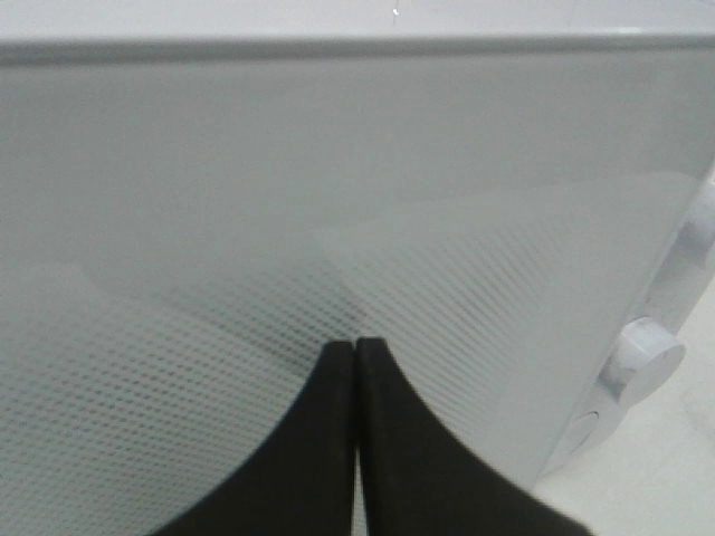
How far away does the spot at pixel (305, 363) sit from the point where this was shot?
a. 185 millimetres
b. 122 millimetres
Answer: b
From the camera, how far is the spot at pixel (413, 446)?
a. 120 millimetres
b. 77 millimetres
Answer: b
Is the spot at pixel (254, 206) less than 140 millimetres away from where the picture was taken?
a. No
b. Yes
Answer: b
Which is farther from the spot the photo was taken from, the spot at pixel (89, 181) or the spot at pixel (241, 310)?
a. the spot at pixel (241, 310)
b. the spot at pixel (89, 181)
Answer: a
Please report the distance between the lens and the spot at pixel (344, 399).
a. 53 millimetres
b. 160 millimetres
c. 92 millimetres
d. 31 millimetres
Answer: c
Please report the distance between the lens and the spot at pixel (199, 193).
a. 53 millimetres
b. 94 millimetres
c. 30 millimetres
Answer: b
